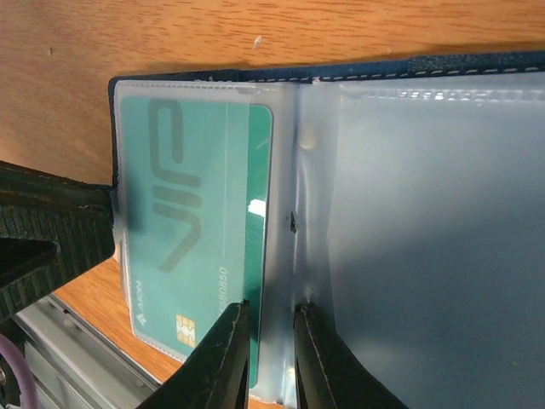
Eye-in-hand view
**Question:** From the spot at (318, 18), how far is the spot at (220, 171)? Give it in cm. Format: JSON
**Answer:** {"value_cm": 4.4}

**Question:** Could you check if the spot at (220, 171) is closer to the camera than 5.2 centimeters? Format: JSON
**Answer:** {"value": false}

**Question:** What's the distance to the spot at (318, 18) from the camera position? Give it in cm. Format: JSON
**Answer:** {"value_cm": 8.0}

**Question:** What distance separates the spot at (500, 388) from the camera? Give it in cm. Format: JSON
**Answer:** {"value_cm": 7.4}

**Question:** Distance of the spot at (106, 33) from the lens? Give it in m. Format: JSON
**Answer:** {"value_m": 0.120}

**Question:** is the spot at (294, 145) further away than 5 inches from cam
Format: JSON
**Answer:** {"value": false}

